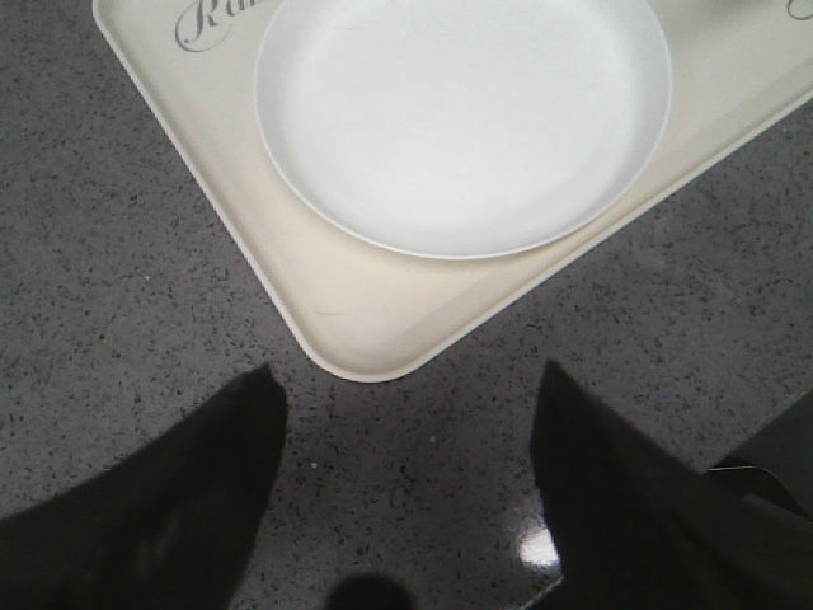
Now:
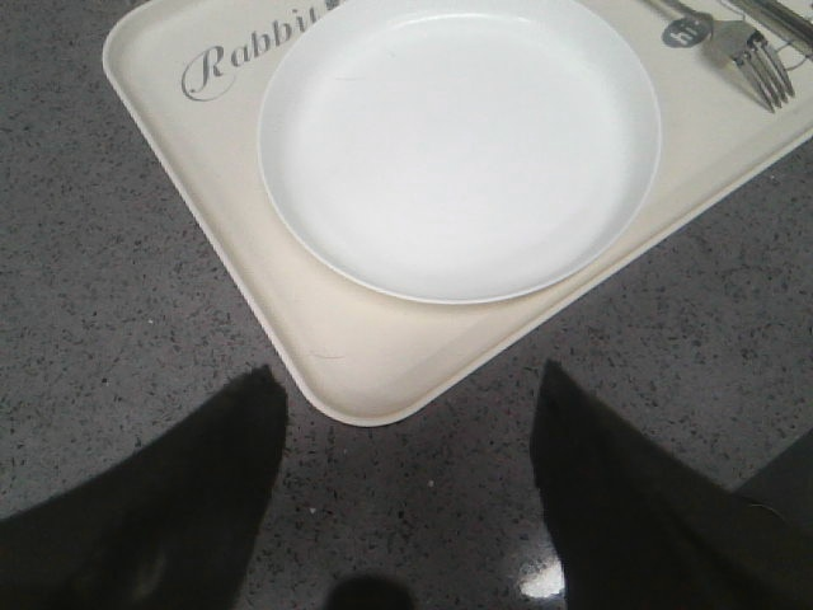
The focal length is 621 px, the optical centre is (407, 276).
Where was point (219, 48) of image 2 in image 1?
out of view
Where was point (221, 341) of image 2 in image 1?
[220, 297]
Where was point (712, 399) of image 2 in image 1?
[717, 355]
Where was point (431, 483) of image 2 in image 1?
[432, 439]
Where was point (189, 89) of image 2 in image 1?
[183, 39]
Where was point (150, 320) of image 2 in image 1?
[147, 277]
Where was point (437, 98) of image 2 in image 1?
[440, 48]
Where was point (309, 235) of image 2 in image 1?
[308, 190]
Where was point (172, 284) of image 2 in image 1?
[168, 240]
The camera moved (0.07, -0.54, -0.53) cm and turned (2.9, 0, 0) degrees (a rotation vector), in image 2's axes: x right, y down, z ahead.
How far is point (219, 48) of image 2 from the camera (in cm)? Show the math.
Same point in image 1: out of view, so can't triangulate
Depth by eye ≈ 34.0 cm
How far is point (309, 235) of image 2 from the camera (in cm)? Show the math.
Same point in image 1: (308, 190)
Lens distortion: small
Without the rotation = (308, 190) rotated by (-2.9, 0, 0) degrees = (309, 222)
Disparity in y = 222 − 235 = -13 px
Pixels from centre = 222 − 276 = -54 px
Depth = (focal length × move down − pixels from centre × move ahead) / disparity = (621 × (-0.54) − (-54) × (-0.53)) / (-13) = (-335.34 − 28.62) / (-13) = -363.96 / (-13) = 28.0 cm
